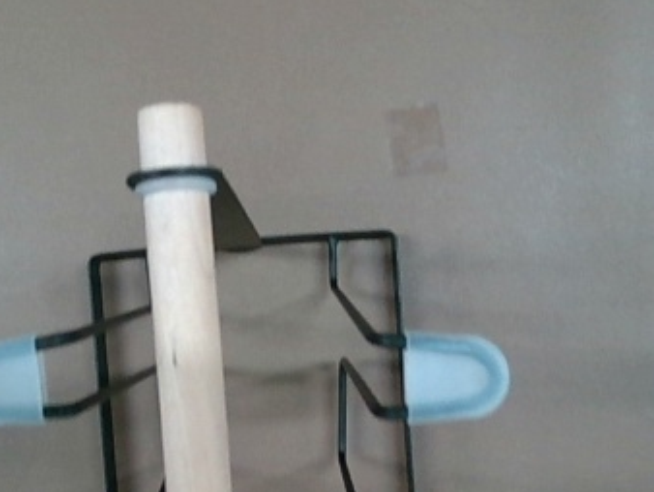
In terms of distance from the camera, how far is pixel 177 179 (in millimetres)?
140

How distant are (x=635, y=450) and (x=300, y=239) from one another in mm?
167

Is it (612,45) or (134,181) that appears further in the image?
(612,45)

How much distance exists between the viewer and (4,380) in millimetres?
171

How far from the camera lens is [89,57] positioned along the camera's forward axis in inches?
12.90

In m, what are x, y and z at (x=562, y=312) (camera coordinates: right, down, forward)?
(0.098, 0.029, 0.325)

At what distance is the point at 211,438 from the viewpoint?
13.8 centimetres

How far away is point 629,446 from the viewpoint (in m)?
0.321

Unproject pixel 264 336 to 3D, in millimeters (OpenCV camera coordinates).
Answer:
(-27, 39, 320)

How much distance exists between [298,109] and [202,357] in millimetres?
206

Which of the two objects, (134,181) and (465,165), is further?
(465,165)

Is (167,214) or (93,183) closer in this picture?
(167,214)

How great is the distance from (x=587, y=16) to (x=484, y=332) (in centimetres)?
14.0

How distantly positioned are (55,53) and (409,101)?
0.156 metres

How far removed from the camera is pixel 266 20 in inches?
13.05

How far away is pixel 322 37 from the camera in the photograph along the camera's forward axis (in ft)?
1.088

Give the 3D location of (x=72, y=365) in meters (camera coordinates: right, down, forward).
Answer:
(-0.111, 0.052, 0.316)

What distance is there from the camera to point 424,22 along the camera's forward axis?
333 millimetres

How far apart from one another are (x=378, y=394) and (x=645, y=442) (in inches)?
4.47

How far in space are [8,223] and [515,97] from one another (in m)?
0.225

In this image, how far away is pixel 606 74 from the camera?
334 mm
